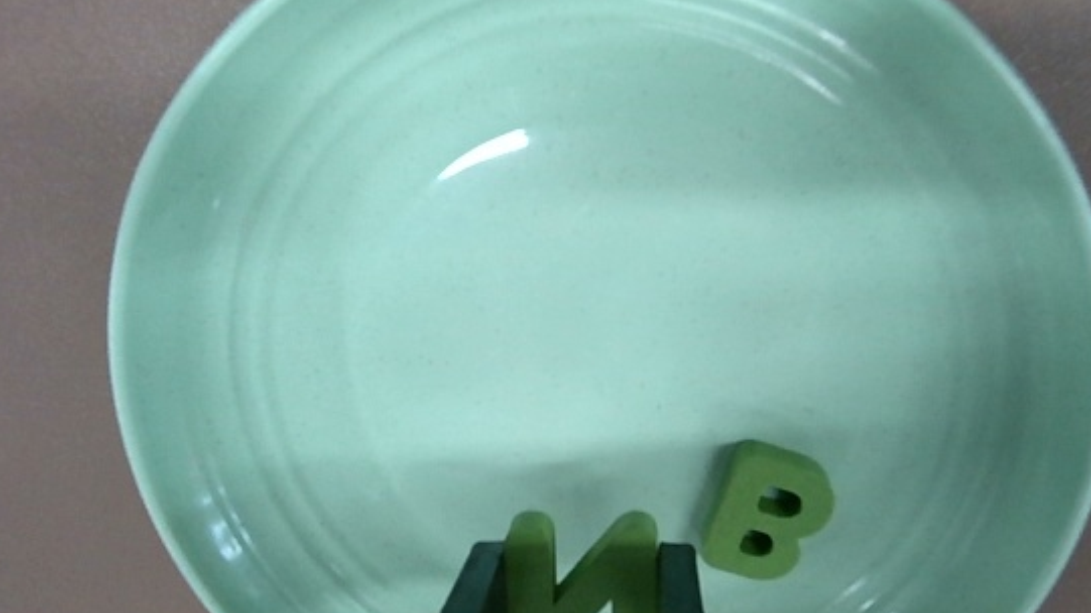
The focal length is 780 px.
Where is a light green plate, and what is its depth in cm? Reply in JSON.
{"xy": [579, 182], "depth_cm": 16.3}
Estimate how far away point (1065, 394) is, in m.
0.154
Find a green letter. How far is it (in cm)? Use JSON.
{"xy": [777, 495], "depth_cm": 18.2}
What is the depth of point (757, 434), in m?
0.179
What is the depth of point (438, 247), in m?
0.169
